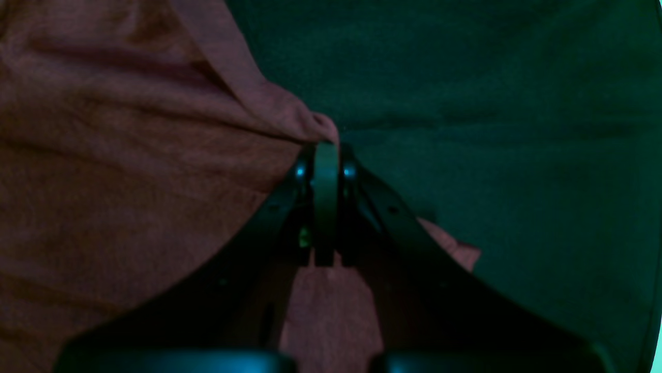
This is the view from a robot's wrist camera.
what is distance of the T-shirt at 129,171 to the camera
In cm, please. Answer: 14.4 cm
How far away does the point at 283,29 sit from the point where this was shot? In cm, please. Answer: 15.7 cm
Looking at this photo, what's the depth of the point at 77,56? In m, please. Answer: 0.136 m
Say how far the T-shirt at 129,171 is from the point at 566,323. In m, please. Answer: 0.292 m
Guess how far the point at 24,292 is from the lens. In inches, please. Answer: 5.5 in
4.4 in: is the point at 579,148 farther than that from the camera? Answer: yes
